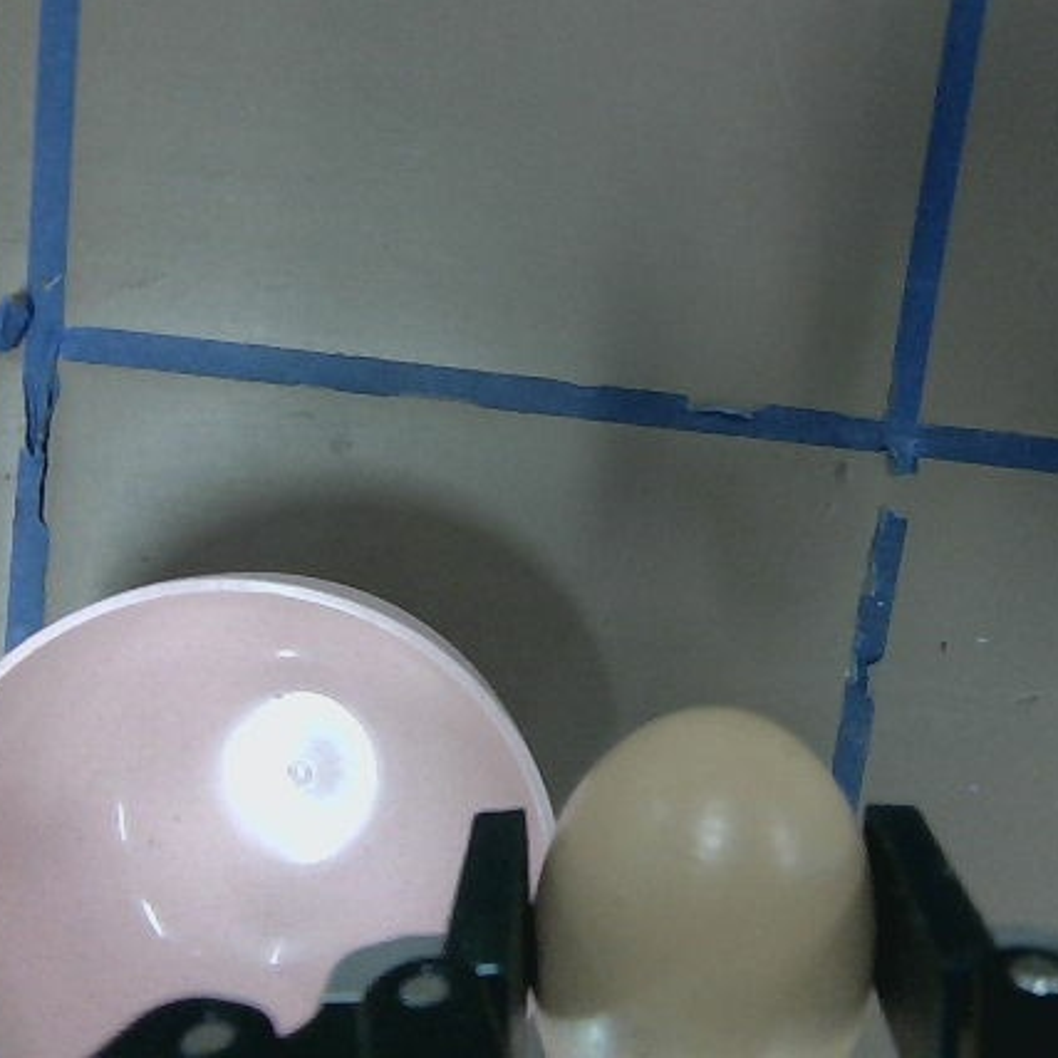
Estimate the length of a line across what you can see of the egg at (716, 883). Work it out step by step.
Physical span ≈ 4.0 cm
Edge pixels: (541, 883), (868, 883)
Span in pixels = 868 - 541 = 327 px
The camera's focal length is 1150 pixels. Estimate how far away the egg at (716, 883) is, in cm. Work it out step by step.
Depth = focal length · physical span / span in pixels = 1150 · 4.0 / 327 = 14.1 cm
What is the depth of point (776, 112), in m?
0.31
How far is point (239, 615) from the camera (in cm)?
30.0
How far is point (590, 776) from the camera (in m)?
0.15
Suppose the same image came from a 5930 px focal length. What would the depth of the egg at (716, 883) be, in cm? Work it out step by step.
Depth = focal length · physical span / span in pixels = 5930 · 4.0 / 327 = 72.5 cm
